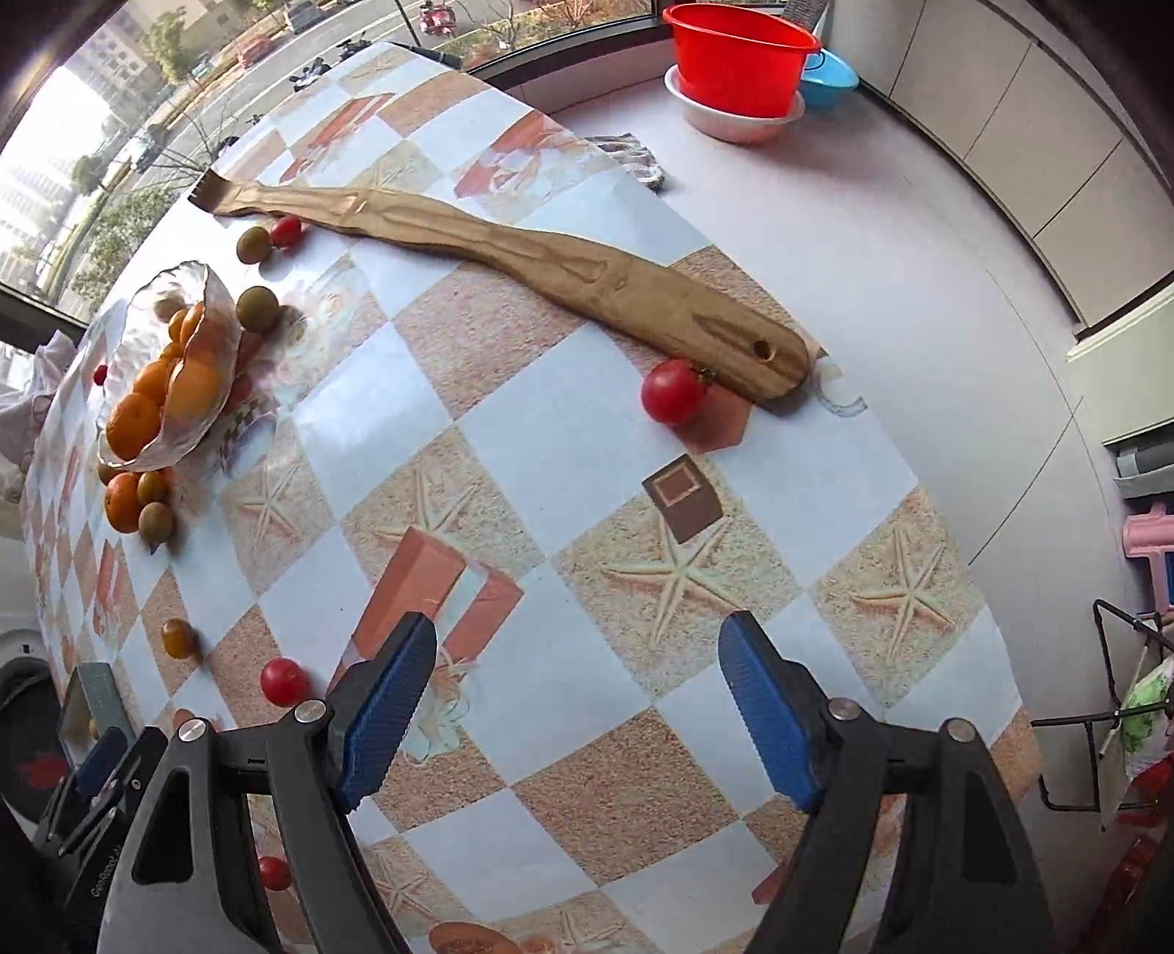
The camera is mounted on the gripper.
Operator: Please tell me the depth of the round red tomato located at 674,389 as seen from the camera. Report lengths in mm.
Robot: I'd say 139 millimetres.
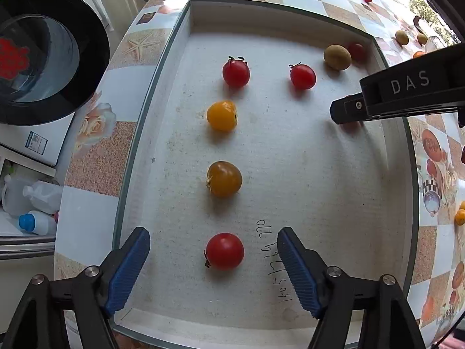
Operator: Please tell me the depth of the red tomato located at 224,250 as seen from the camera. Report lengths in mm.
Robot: I'd say 112 millimetres.
